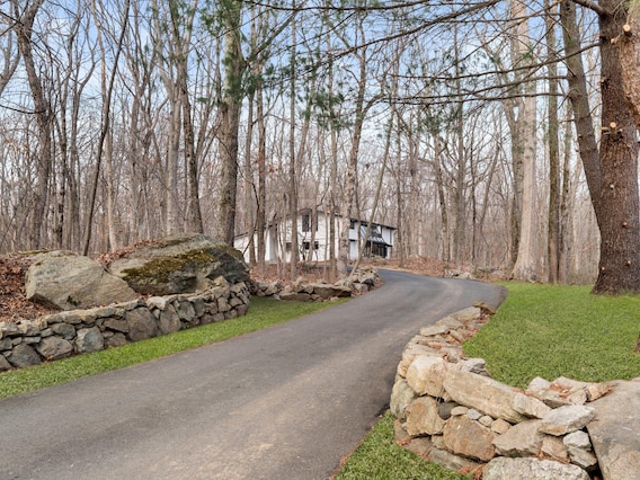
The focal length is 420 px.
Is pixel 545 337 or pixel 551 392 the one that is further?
pixel 545 337

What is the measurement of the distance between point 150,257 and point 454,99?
755cm

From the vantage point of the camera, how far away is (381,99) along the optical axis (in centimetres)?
740

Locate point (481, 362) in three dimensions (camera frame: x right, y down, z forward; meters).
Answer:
(1.63, 1.23, 4.15)

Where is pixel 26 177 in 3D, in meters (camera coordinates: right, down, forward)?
(-15.75, -3.36, 22.80)

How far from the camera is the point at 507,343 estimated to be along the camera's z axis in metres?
5.90

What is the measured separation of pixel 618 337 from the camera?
571 centimetres

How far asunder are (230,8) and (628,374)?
637 centimetres

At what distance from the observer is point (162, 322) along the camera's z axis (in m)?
8.38

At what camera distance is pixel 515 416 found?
10.6 feet

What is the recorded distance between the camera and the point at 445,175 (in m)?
31.4

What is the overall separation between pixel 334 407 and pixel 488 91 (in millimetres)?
6509

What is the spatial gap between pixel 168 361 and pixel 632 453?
19.5 feet

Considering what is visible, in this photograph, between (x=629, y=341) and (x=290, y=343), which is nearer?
(x=629, y=341)

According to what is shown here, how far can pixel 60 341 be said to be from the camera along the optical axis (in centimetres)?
672

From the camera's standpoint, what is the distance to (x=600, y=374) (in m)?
4.31

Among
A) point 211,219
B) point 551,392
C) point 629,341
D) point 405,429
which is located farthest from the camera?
point 211,219

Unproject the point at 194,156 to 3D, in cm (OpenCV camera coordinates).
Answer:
(-390, -261, 1308)

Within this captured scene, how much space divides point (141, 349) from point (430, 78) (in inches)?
260

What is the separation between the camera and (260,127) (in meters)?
19.0

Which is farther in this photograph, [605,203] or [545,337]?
[605,203]

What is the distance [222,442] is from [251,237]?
47.9 ft

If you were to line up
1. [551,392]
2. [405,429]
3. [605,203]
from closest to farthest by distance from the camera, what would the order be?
[551,392] < [405,429] < [605,203]
